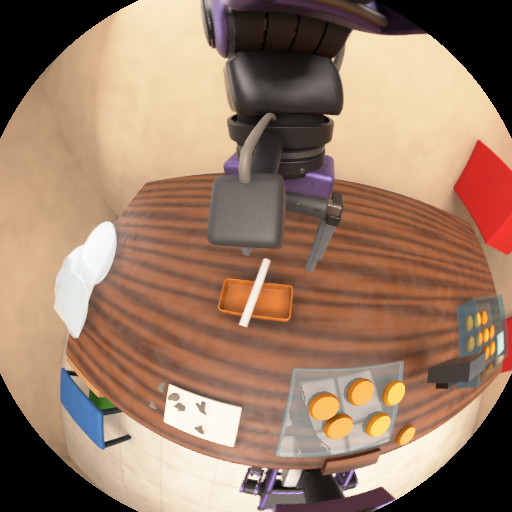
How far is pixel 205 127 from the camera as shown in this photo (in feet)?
2.808

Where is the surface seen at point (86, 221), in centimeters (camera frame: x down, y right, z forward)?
(-43.5, -213.7, 134.1)

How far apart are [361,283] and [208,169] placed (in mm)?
1254

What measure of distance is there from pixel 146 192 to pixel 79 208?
5.466 ft

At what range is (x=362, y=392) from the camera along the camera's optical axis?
220mm

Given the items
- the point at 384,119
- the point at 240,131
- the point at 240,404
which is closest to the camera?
the point at 240,131

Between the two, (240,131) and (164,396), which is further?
(164,396)

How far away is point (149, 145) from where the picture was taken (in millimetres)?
959

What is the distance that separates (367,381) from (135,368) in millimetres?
564

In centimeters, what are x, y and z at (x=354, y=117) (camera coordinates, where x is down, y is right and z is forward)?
(-80.5, 57.3, 63.2)

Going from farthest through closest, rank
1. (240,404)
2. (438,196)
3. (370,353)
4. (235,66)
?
(438,196) → (370,353) → (240,404) → (235,66)

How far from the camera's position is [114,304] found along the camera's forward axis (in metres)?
0.405

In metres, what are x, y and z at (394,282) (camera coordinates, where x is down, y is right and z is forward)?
(0.077, 0.400, 0.372)

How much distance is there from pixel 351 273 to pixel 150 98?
1.477 metres

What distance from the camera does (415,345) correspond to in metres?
0.267

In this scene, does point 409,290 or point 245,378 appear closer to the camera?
point 245,378

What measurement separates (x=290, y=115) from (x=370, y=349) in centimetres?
45.2

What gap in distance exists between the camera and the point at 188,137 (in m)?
0.922

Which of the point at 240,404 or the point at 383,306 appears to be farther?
the point at 383,306

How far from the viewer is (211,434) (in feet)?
0.705

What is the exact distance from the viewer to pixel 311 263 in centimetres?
20.3

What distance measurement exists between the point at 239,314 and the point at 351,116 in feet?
3.742

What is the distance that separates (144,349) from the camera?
335mm
